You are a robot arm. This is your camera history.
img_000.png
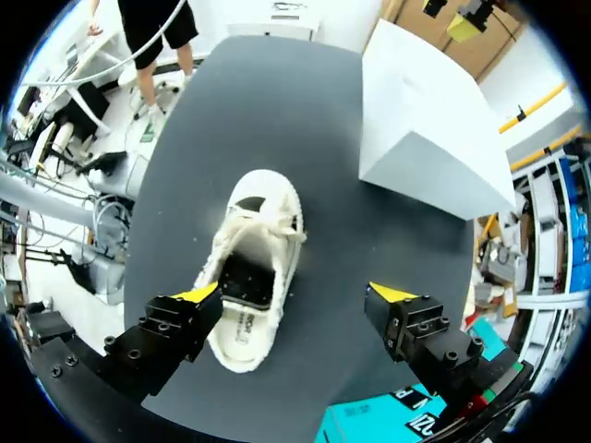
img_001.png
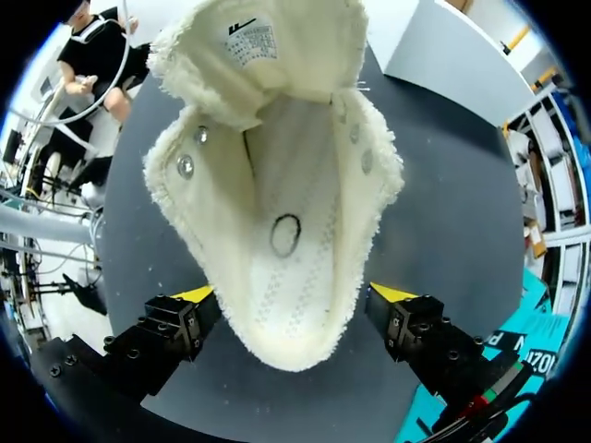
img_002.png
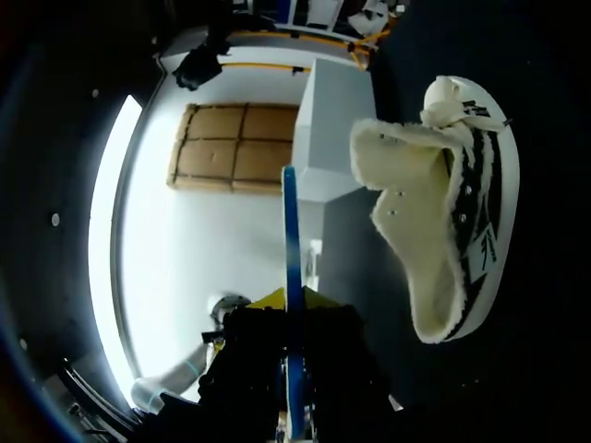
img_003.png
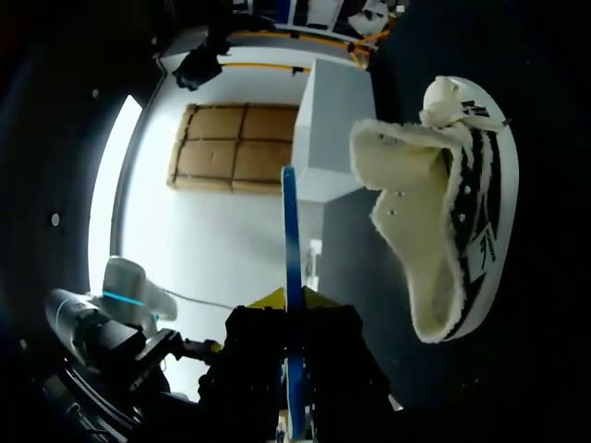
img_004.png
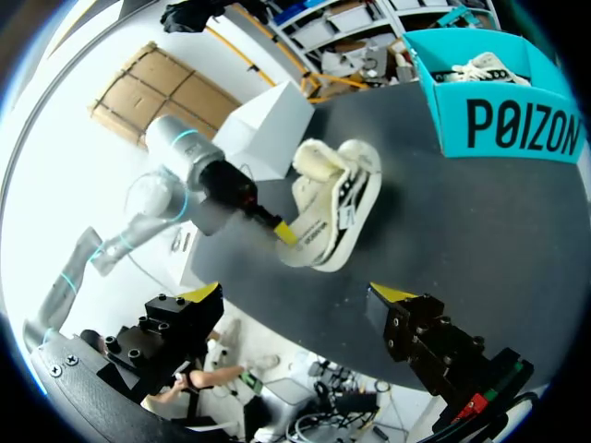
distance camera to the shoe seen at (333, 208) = 27.0 cm
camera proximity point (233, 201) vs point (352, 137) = point (233, 201)
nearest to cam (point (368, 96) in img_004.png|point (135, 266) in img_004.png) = point (368, 96) in img_004.png
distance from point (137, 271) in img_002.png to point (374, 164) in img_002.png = 197.0 cm
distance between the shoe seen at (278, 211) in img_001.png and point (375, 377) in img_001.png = 19.0 cm
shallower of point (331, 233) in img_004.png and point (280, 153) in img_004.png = point (331, 233) in img_004.png
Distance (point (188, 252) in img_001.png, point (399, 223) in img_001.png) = 18.7 cm
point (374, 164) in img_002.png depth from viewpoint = 14.3 cm
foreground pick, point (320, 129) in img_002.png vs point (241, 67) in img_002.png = point (320, 129) in img_002.png
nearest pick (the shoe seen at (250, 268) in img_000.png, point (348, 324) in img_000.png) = the shoe seen at (250, 268) in img_000.png
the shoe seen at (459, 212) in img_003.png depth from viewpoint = 8.1 cm
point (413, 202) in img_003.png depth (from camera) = 14.6 cm
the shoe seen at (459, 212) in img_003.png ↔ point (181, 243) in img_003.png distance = 168.9 cm
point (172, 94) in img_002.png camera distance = 144.8 cm
